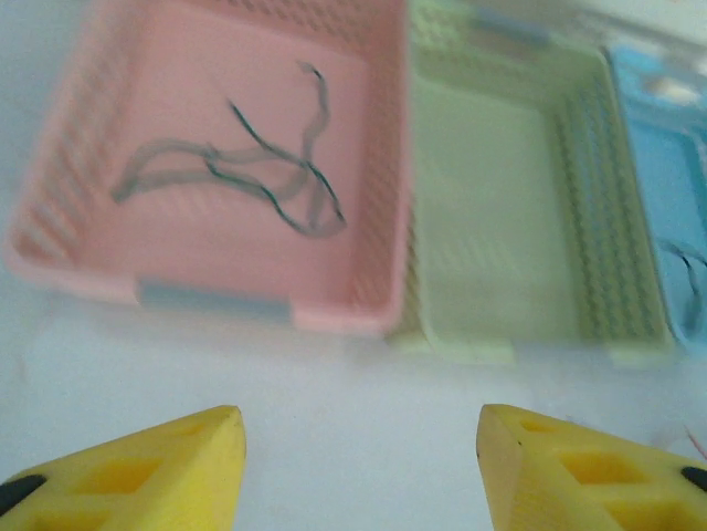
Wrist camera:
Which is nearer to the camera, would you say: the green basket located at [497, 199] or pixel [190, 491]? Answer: Pixel [190, 491]
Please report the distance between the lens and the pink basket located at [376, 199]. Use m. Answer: About 0.328 metres
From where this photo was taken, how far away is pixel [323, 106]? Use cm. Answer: About 38.2 centimetres
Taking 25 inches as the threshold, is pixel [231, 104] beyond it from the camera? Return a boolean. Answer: False
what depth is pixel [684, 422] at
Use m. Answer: About 0.406 metres
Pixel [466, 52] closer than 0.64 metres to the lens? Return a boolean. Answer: True
